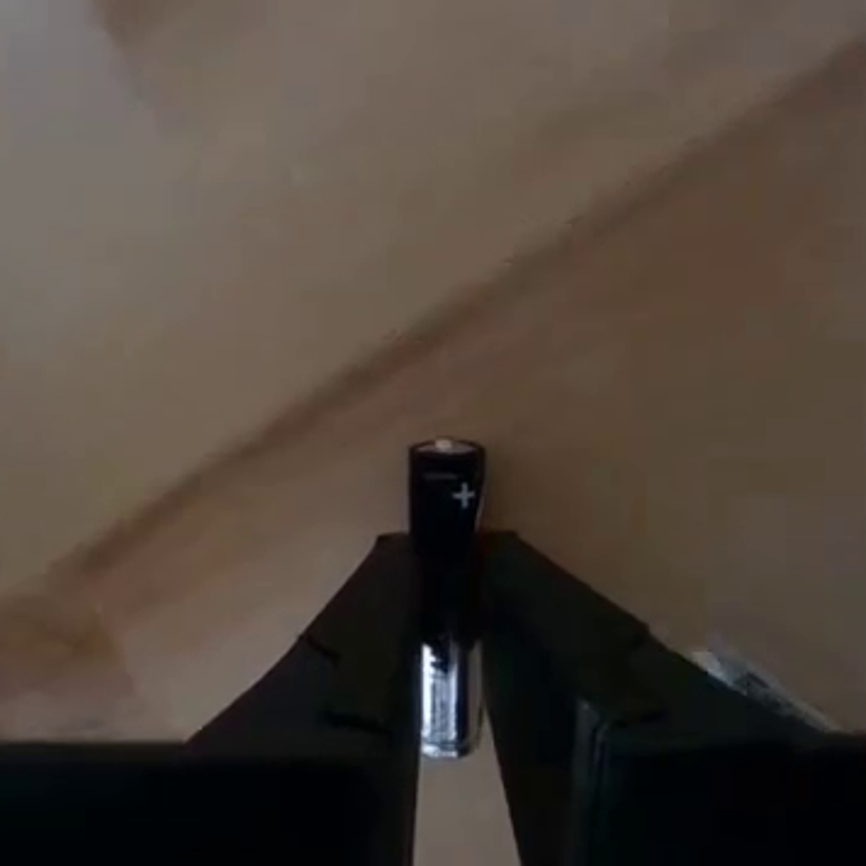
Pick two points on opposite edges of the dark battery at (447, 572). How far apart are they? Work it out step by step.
Actual size ≈ 4.4 cm
Endpoints: (447, 439), (447, 757)
Size in pixels = 757 − 439 = 318 px
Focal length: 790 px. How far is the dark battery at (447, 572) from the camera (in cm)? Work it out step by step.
Distance from the camera = focal length × actual size / size in pixels = 790 × 4.4 / 318 = 10.9 cm
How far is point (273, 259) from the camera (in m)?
0.118
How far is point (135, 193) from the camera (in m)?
0.126
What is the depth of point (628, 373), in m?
0.100
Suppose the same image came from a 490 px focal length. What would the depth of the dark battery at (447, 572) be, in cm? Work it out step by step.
Distance from the camera = focal length × actual size / size in pixels = 490 × 4.4 / 318 = 6.8 cm
